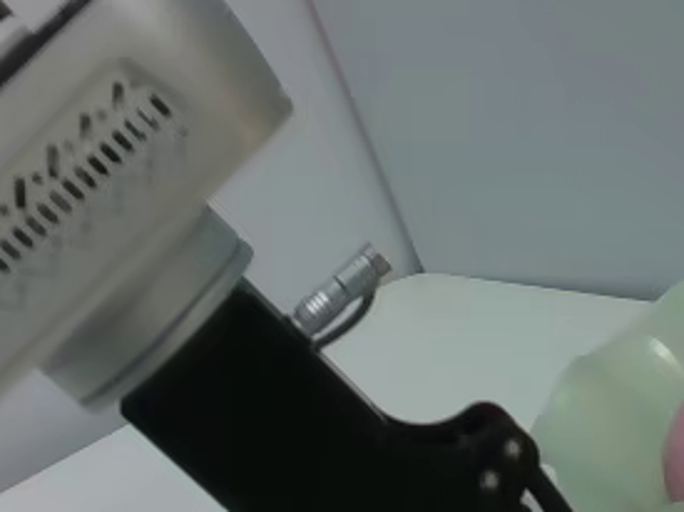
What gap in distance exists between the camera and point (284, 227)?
35.89 inches

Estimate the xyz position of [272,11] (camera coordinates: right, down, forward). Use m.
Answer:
(-0.039, -0.141, 0.895)

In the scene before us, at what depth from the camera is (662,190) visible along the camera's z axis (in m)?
0.698

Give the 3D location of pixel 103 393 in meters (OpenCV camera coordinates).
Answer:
(-0.053, 0.031, 0.341)

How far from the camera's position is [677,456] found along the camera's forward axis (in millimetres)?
463

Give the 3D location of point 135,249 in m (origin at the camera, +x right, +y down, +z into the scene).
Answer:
(-0.040, -0.001, 0.304)

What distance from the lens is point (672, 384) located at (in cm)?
53.8

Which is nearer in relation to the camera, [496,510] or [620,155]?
[496,510]

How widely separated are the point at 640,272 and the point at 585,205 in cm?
4.5

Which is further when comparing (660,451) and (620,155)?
(620,155)

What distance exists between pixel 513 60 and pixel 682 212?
12.2 centimetres

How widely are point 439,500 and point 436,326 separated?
45.9 cm

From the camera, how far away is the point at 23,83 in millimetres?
291

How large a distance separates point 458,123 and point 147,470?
24.8 cm

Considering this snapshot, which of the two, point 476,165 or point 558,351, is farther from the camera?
point 476,165

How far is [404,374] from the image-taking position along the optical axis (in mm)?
768

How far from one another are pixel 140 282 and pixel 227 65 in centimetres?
5.2

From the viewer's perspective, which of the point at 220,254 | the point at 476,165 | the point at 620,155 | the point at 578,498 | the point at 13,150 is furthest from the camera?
the point at 476,165

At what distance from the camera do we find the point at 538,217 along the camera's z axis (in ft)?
2.607

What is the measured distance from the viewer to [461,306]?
838mm

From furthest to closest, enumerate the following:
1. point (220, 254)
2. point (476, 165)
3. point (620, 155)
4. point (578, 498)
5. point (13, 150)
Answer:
point (476, 165) → point (620, 155) → point (578, 498) → point (220, 254) → point (13, 150)

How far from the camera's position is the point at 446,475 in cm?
36.4

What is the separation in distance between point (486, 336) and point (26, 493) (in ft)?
0.855
